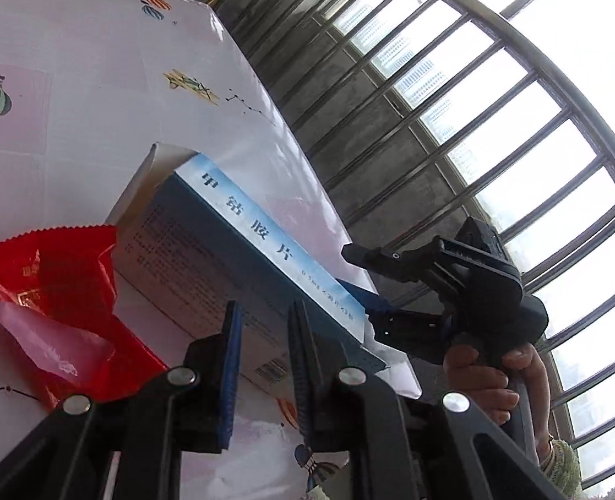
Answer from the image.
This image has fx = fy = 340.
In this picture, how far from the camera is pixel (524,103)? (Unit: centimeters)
about 74.1 centimetres
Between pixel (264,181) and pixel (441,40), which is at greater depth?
pixel (441,40)
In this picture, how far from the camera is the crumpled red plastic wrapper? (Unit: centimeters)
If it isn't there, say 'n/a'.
about 11.9 centimetres
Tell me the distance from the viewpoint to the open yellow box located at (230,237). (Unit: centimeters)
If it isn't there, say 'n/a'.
n/a
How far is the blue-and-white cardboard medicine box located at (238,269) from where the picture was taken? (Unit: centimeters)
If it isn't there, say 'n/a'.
about 15.8 centimetres
